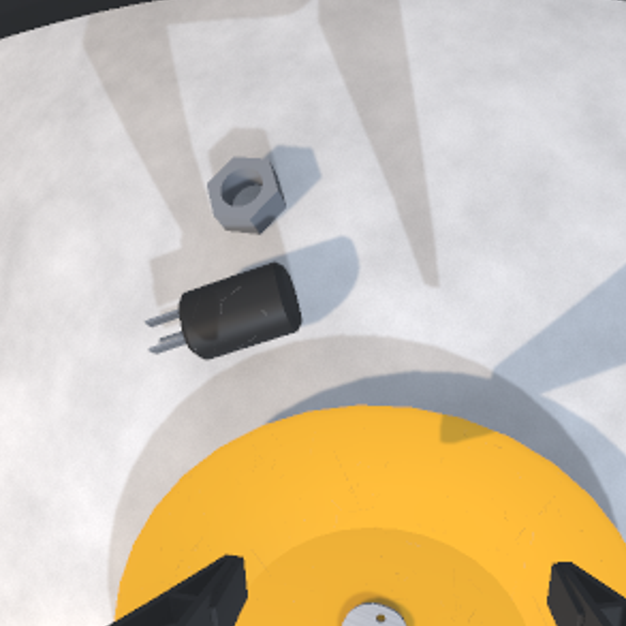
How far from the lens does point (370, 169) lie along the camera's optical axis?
0.256 m

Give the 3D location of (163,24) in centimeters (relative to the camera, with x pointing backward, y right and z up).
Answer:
(-32.3, -10.7, 19.2)

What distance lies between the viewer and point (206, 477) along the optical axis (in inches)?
8.33

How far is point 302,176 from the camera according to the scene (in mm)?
263

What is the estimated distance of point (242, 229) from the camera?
257 mm

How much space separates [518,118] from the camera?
0.816 ft

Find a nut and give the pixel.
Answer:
(240, 180)

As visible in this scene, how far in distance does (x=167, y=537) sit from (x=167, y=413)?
0.058m

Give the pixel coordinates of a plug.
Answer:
(233, 313)

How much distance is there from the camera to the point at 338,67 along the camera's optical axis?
280 mm

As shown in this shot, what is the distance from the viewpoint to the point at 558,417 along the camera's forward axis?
0.674 feet

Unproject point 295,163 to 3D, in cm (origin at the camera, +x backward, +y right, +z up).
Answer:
(-26.6, -1.0, 7.5)

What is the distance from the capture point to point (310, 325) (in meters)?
0.240
